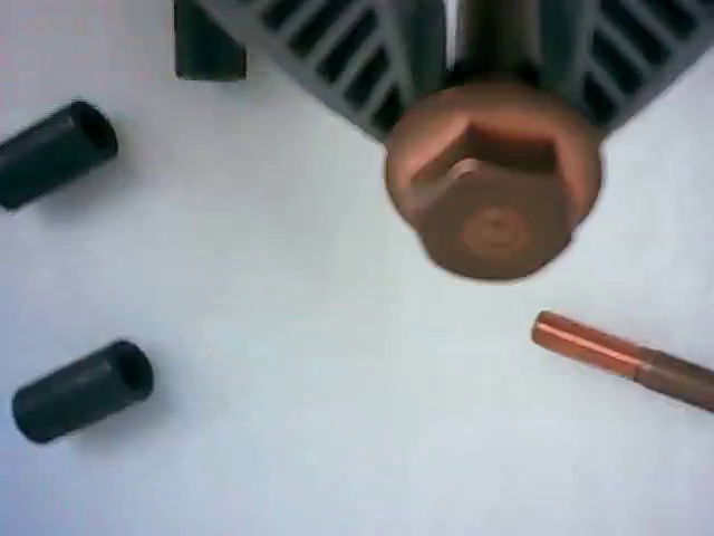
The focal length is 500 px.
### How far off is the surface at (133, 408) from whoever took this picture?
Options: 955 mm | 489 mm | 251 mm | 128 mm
251 mm

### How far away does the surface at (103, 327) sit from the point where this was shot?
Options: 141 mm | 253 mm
253 mm

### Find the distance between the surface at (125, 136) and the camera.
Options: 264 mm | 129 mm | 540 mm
264 mm

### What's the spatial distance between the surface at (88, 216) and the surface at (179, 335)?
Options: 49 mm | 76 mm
76 mm

